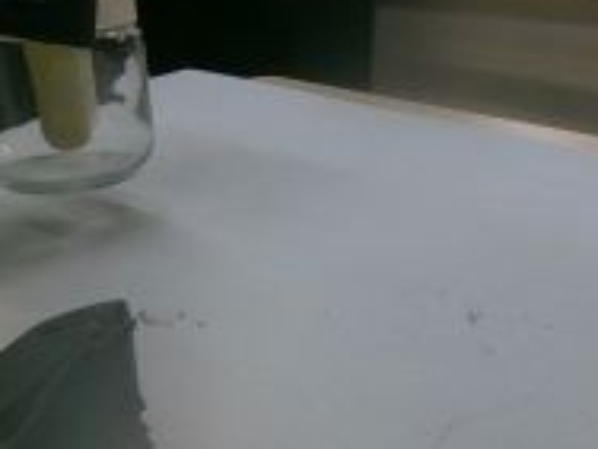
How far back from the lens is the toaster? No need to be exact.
I don't see any toaster in this image.
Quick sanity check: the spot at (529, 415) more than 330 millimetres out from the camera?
no
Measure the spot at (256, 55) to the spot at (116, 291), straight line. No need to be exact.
990 millimetres
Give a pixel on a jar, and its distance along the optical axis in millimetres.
(42, 52), 313 millimetres
